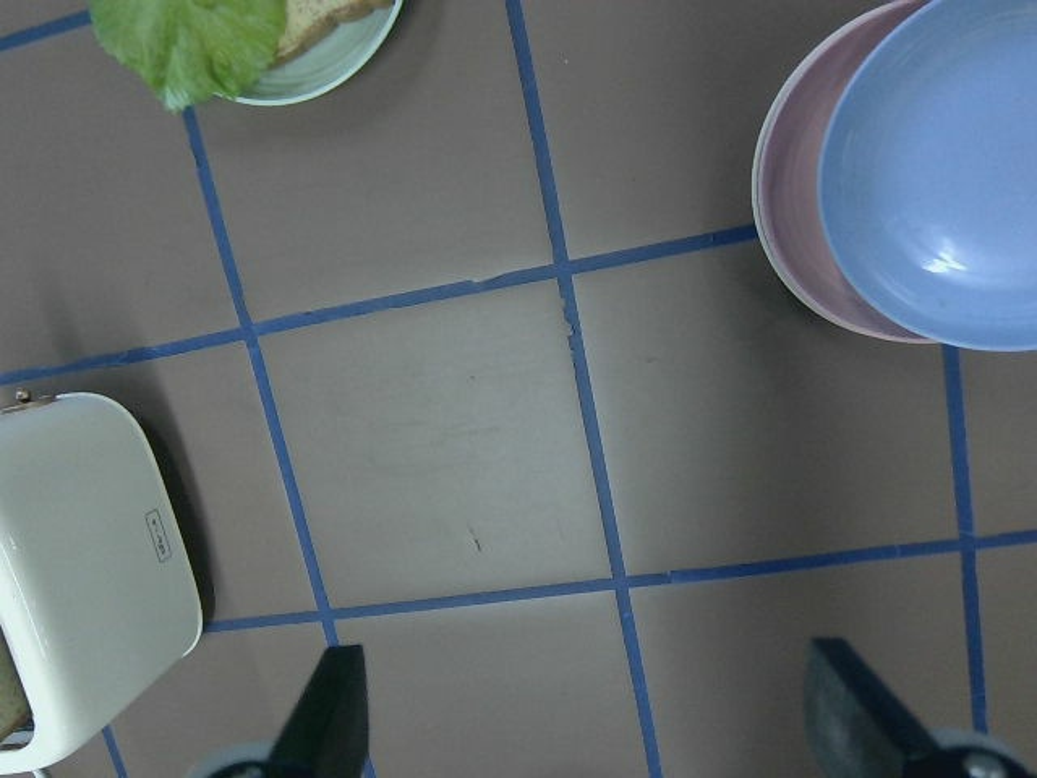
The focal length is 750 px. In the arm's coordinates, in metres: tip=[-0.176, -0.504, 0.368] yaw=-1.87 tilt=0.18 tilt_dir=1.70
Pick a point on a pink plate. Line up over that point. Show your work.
Pink plate: at (786, 211)
Where the gripper would land: (632, 373)
Offset right in the image ≈ 0.096 m
Offset up in the image ≈ 0.106 m
Image right, in the arm's axes = (cos(yaw), sin(yaw)) = (cos(-1.87), sin(-1.87)) = (-0.295, -0.956)
Image up, in the arm's axes = (-sin(yaw), cos(yaw)) = (0.956, -0.295)
Move = offset right * image right + offset up * image up = 0.096 * (-0.295, -0.956) + 0.106 * (0.956, -0.295) = (0.073, -0.123) m
New position = tip + move = (-0.176, -0.504) + (0.073, -0.123) = (-0.103, -0.627) m
Distance to move = sqrt(0.073^2 + (-0.123)^2) = 0.143 m
Lined up to begin with (within 0.02 m)? 0.143 >= 0.02, so no
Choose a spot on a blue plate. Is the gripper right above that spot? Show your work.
Blue plate: at (927, 170)
Where the gripper would land: (632, 373)
Offset right in the image ≈ 0.179 m
Offset up in the image ≈ 0.128 m
Image right, in the arm's axes = (cos(yaw), sin(yaw)) = (cos(-1.87), sin(-1.87)) = (-0.295, -0.956)
Image up, in the arm's axes = (-sin(yaw), cos(yaw)) = (0.956, -0.295)
Move = offset right * image right + offset up * image up = 0.179 * (-0.295, -0.956) + 0.128 * (0.956, -0.295) = (0.070, -0.209) m
New position = tip + move = (-0.176, -0.504) + (0.070, -0.209) = (-0.106, -0.713) m
Distance to move = sqrt(0.070^2 + (-0.209)^2) = 0.220 m
Lined up (within 0.02 m)? 0.220 >= 0.02, so no
